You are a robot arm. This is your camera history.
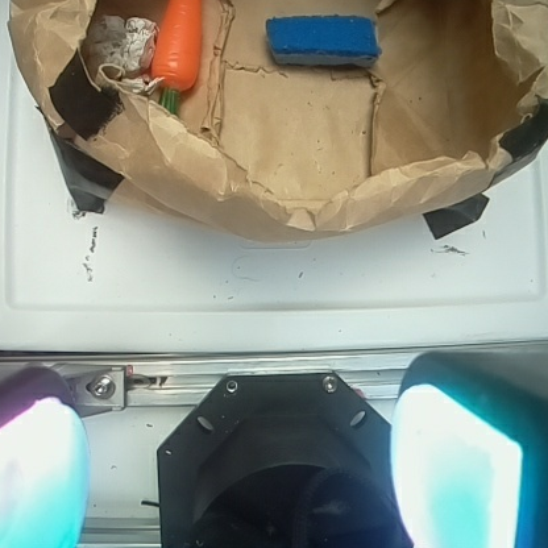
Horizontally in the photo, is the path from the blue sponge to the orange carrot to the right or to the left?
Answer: Left.
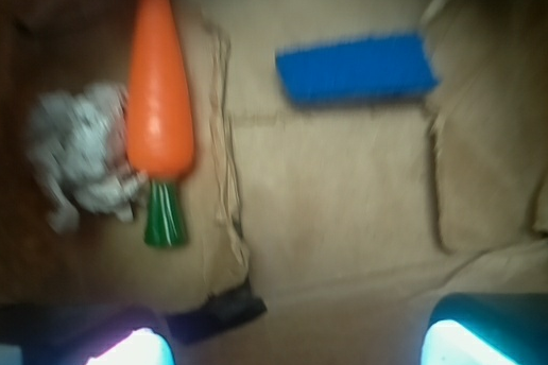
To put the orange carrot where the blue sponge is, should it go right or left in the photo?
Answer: Right.
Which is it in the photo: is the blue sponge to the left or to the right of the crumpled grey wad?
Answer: Right.
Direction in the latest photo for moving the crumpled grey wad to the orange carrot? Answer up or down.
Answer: Up.
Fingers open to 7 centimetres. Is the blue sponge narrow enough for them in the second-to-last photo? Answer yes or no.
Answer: Yes.
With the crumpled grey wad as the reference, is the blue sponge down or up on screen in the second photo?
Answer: Up.
